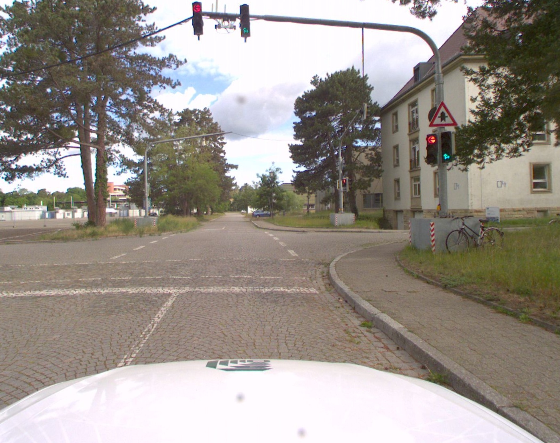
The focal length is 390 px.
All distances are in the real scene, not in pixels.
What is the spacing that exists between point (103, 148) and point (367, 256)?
842 inches

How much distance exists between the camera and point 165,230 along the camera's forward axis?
86.6 feet

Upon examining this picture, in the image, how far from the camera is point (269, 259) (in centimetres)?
1212

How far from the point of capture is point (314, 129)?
42138mm

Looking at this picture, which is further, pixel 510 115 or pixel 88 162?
pixel 88 162

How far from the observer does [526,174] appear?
100ft

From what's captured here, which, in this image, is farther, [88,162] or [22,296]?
[88,162]

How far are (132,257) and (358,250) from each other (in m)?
7.68

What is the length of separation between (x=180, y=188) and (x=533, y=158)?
43.5 meters

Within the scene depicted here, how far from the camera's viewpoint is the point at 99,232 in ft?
72.9

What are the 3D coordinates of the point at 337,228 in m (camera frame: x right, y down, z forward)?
(3.84, 0.47, 28.34)

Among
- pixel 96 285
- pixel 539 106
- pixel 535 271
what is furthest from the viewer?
pixel 539 106

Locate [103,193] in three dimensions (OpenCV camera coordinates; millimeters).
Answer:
(-12618, -1933, 26494)

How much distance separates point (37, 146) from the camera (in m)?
24.2

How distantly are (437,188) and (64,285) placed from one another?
32.4 metres

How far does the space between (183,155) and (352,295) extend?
5558 cm

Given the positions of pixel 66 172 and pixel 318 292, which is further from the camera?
pixel 66 172

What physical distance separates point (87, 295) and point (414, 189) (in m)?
36.3

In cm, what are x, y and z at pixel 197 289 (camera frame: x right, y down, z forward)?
(-166, 131, 758)

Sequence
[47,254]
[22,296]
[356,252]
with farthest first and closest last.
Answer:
1. [47,254]
2. [356,252]
3. [22,296]

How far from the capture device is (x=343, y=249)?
1497 cm

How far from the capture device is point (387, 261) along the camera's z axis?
35.3ft

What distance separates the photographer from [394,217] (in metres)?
44.0
